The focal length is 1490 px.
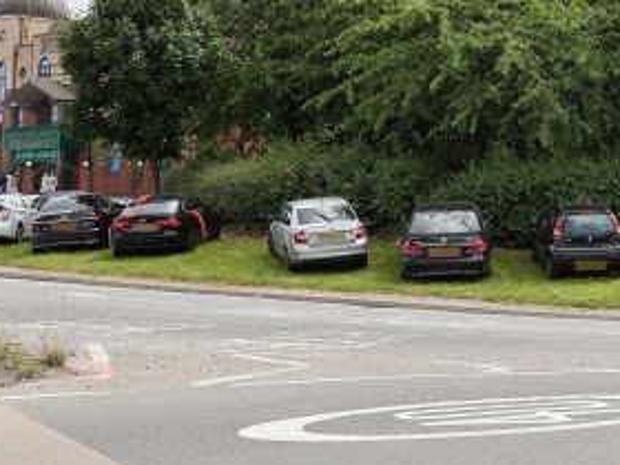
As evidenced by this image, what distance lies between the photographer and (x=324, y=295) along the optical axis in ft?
94.4

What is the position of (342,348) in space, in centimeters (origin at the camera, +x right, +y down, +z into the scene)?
(42, 149, 1943)

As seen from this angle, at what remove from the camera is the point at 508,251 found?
33.2m

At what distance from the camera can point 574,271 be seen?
29580 millimetres

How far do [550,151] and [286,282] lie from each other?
22.8 ft

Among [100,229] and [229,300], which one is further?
[100,229]

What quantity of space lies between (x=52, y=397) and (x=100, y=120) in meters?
34.4

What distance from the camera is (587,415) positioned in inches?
476

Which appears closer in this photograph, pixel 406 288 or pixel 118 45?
pixel 406 288

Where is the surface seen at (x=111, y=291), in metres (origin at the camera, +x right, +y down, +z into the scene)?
(-3.79, 1.16, 30.36)

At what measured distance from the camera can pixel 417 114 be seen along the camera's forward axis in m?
36.5

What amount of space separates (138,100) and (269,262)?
47.6 feet

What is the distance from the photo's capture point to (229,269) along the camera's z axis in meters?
33.3

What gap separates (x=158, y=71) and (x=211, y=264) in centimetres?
1377

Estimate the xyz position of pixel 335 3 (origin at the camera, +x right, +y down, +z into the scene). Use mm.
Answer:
(705, -5922, 39438)

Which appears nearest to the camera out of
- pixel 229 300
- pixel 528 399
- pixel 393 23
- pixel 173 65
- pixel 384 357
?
pixel 528 399

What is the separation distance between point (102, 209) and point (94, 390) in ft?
83.2

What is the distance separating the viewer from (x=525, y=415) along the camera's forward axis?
40.0ft

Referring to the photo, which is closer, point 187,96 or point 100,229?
point 100,229

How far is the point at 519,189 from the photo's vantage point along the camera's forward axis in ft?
108

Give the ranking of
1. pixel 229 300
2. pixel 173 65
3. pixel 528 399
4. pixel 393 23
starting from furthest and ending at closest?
pixel 173 65 → pixel 393 23 → pixel 229 300 → pixel 528 399

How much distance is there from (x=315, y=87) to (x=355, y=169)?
7.04m

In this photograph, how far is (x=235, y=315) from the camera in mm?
24821
